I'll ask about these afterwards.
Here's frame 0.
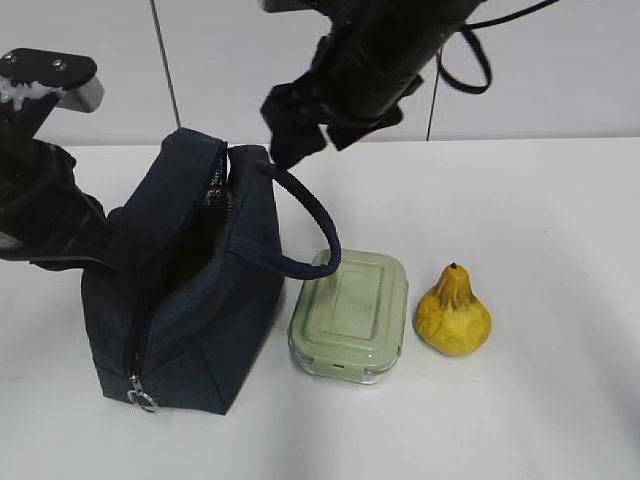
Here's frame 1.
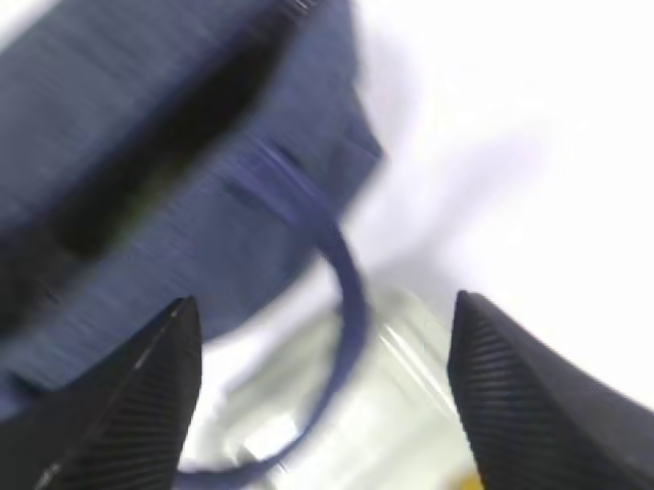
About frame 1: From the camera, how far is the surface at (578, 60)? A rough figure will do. Roughly 0.33 m.
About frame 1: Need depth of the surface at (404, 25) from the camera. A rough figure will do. Roughly 0.35 m.
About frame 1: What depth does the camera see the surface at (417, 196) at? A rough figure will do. Roughly 0.33 m.
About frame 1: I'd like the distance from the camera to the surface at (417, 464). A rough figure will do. Roughly 0.29 m.
